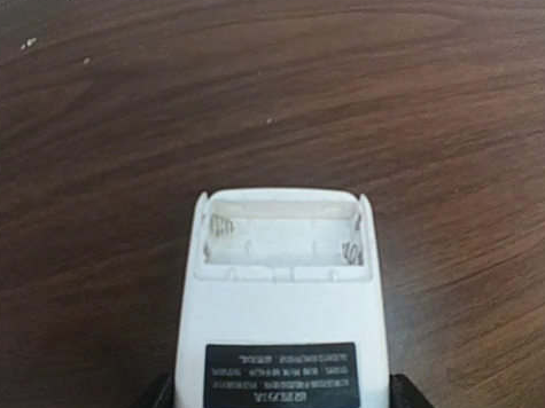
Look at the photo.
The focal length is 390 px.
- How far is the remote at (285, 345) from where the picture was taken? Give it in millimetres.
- 89 millimetres
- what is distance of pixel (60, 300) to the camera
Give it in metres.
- 0.125 metres
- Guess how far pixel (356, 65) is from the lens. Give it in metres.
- 0.173 metres
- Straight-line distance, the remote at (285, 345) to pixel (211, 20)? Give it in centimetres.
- 17.1 centimetres
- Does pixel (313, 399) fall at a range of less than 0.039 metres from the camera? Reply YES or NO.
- NO
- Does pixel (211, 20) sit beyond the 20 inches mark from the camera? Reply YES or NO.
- NO
